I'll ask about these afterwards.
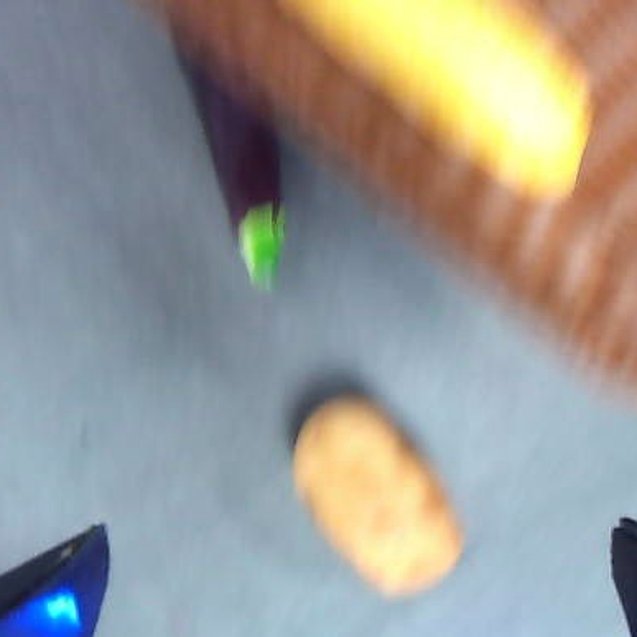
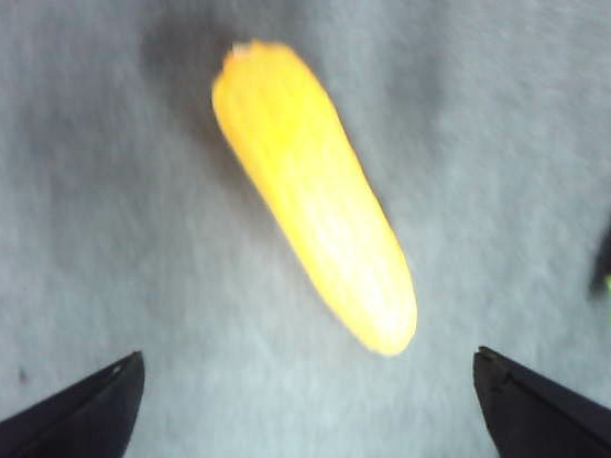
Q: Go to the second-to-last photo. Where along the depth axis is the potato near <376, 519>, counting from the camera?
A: around 321 mm
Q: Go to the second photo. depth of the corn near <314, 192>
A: around 186 mm
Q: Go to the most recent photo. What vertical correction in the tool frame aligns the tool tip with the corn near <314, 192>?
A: up 32 mm
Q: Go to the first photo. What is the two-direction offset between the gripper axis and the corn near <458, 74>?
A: right 28 mm, then up 83 mm
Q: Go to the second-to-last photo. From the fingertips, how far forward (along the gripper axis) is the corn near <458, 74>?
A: around 127 mm
